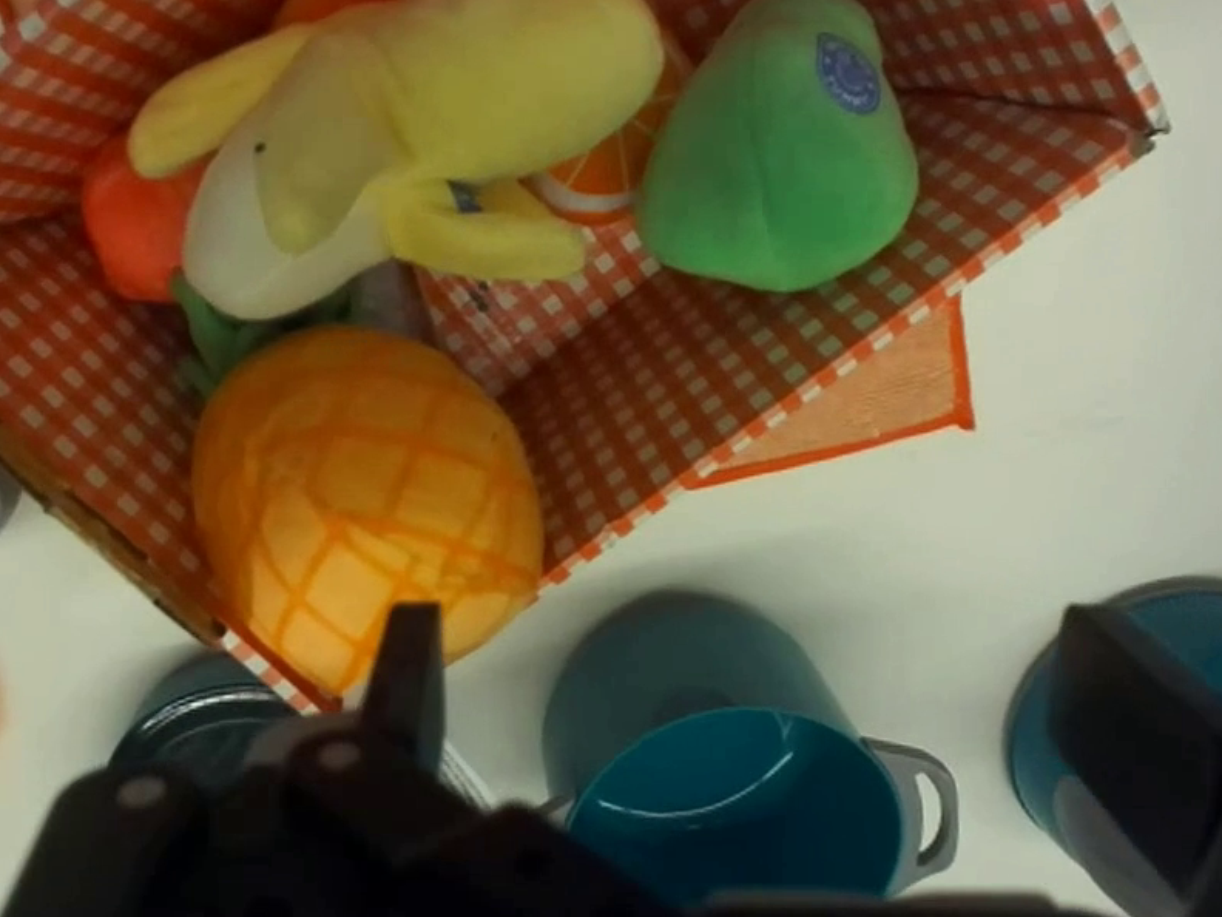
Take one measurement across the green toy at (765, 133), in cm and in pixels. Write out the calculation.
Actual size ≈ 6.1 cm
Opposite edges: (676, 105), (917, 181)
Size in the image = sqrt((917 - 676)^2 + (181 - 105)^2) = 253 px
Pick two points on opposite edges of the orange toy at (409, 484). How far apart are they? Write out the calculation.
Actual size ≈ 8.1 cm
Opposite edges: (206, 550), (522, 449)
Size in the image = sqrt((522 - 206)^2 + (550 - 449)^2) = 332 px
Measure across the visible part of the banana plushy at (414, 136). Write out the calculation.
Actual size ≈ 12.0 cm
Opposite edges: (143, 174), (640, 105)
Size in the image = sqrt((640 - 143)^2 + (174 - 105)^2) = 502 px
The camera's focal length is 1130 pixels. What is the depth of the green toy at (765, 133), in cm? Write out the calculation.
Depth = focal length * actual size / size in the image = 1130 * 6.1 / 253 = 27.2 cm
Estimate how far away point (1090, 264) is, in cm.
37.8
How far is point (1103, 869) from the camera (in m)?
0.39
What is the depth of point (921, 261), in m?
0.28
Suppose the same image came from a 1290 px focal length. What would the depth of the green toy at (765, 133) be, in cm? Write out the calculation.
Depth = focal length * actual size / size in the image = 1290 * 6.1 / 253 = 31.1 cm
